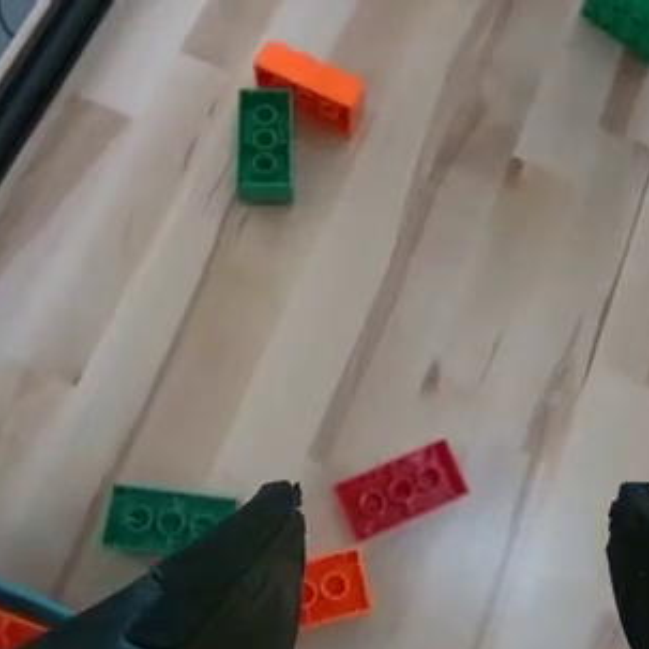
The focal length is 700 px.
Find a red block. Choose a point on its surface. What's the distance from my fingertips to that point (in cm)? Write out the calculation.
Where the fingertips would meet: pixel (460, 514), depth ≈ 11.0 cm
Red block: pixel (412, 485), depth ≈ 35.8 cm
Forward = object depth − fingertip depth = 35.8 − 11.0 = 24.8 cm
Right of the fingertips ≈ -0.2 cm
Down from the fingertips ≈ 2.8 cm
Total distance = √(forward² + right² + down²) = √(24.8² + (-0.2)² + 2.8²) = 25.0 cm
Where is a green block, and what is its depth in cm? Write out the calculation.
Position in the image: (264, 103)
Edges: (238, 146), (292, 146)
Size in pixels = 292 − 238 = 54 px
Real size ≈ 3.1 cm
Depth = focal length × real size / size in pixels = 700 × 3.1 / 54 = 40.2 cm
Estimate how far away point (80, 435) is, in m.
0.371
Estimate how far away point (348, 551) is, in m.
0.347
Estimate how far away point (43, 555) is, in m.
0.355
